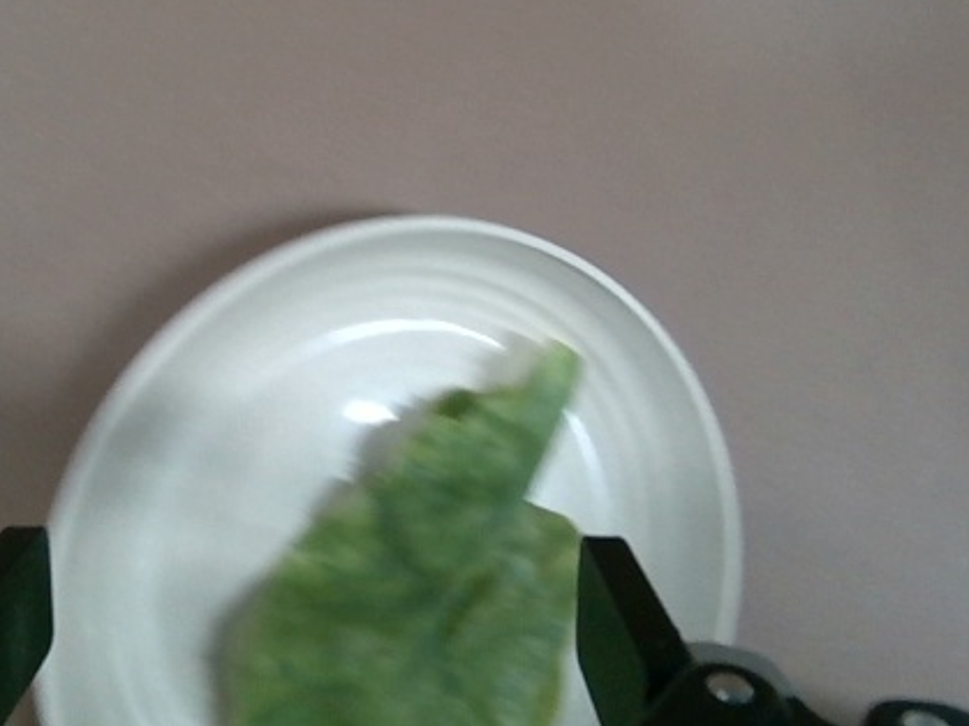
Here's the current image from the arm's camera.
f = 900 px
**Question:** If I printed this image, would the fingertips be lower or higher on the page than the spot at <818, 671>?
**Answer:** In the image, the fingertips appear higher than the spot at <818, 671>.

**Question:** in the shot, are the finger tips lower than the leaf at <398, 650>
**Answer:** No.

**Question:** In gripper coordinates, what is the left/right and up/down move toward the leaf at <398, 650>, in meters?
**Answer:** Shift 0.017 meters to the right and 0.059 meters down.

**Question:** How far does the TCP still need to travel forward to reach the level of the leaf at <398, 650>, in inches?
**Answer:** 3.1 inches forward.

